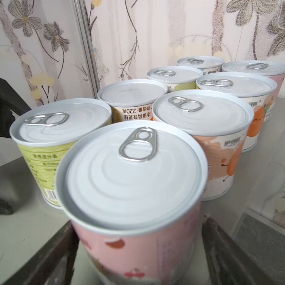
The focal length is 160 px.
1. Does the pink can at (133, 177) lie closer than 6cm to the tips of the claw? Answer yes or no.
yes
